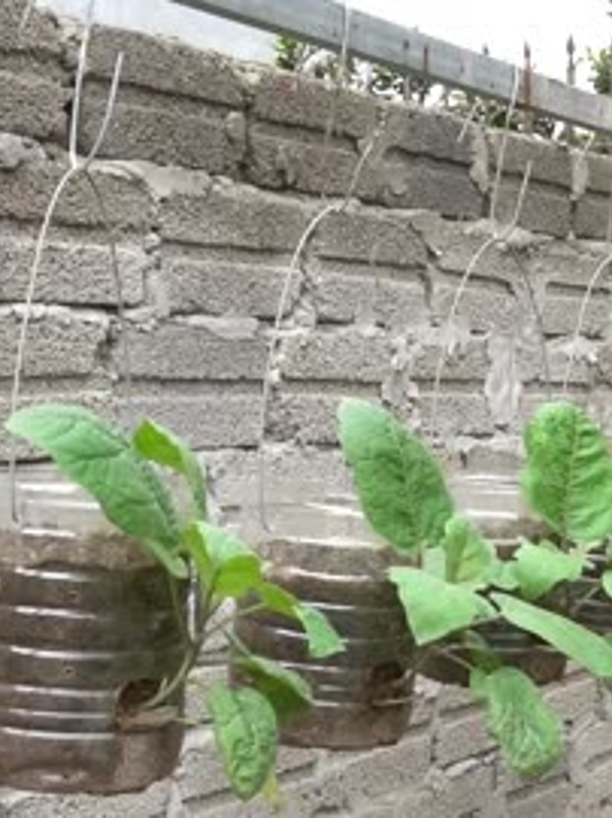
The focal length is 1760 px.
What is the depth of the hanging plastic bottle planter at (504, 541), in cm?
156.5
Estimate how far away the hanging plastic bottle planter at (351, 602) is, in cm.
140.1
